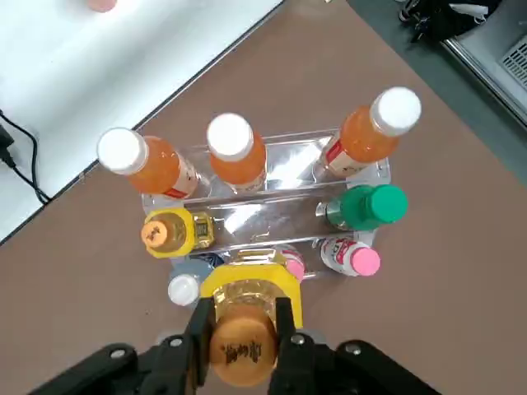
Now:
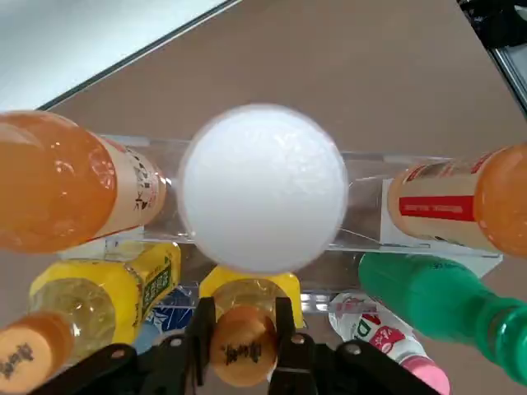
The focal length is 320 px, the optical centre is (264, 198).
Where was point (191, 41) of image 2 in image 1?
[195, 89]
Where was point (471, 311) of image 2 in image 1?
[363, 200]
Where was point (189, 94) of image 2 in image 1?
[199, 124]
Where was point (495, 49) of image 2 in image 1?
[445, 40]
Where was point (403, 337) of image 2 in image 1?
[355, 243]
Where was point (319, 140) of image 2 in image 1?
[240, 119]
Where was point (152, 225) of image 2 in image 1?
[193, 195]
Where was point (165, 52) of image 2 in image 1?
[179, 100]
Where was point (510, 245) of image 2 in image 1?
[358, 157]
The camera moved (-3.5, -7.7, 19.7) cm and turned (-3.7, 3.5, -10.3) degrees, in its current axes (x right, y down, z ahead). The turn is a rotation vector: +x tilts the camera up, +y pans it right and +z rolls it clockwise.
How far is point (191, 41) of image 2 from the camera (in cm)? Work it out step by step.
Match in image 1: (195, 89)
Lens distortion: small
With the camera's turn undone = (195, 89) rotated by (3.7, -3.5, 10.3) degrees = (196, 51)
Parallax in y = 51 - 41 = 10 px
Pixels from centre = 51 - 198 = -147 px
Depth = (focal length * move down - pixels from centre * move ahead) / parallax = (320 * (-7.7) - (-147) * 19.7) / 10 = (-2464 - (-2895.9)) / 10 = 431.9 / 10 = 43.2 cm
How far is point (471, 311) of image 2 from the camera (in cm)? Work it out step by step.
Match in image 1: (363, 200)
Lens distortion: small
With the camera's turn undone = (363, 200) rotated by (3.7, -3.5, 10.3) degrees = (342, 195)
Parallax in x = 342 - 471 = -129 px
Pixels from centre = 342 - 264 = 78 px
Depth = (focal length * move right - pixels from centre * move ahead) / parallax = (320 * (-3.5) - 78 * 19.7) / (-129) = (-1120 - 1536.6) / (-129) = -2656.6 / (-129) = 20.6 cm
